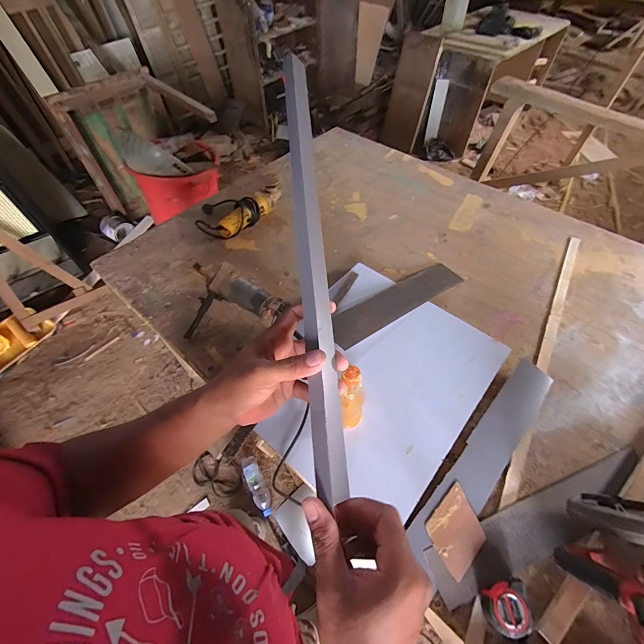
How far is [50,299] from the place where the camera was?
1.952 meters

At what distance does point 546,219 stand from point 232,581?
4.212 feet

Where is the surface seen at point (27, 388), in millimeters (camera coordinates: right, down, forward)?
(-1468, 329, 1598)

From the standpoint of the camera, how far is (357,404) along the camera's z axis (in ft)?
1.952

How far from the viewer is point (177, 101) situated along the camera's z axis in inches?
79.51

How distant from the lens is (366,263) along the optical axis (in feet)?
3.227

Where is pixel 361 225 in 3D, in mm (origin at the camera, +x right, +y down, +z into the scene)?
(137, -331, 1100)

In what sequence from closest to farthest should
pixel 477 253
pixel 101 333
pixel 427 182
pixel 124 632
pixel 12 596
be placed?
pixel 12 596 → pixel 124 632 → pixel 477 253 → pixel 427 182 → pixel 101 333

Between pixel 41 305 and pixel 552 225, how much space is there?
2.641 metres

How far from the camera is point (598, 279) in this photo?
940 mm

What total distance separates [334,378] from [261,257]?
762 mm

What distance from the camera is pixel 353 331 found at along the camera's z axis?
79.3 centimetres

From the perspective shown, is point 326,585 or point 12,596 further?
point 326,585

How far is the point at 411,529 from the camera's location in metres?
0.565

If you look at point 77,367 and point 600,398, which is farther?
point 77,367

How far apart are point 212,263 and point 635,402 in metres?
1.148

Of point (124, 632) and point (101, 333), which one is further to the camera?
point (101, 333)

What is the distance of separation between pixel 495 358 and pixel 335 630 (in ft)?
2.248

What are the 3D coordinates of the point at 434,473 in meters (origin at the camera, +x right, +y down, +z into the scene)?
(0.216, 0.291, 0.617)

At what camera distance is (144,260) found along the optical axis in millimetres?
1018

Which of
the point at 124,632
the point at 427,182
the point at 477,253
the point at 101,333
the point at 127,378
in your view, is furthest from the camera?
the point at 101,333

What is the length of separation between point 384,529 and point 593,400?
0.726 metres

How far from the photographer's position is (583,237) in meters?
1.032
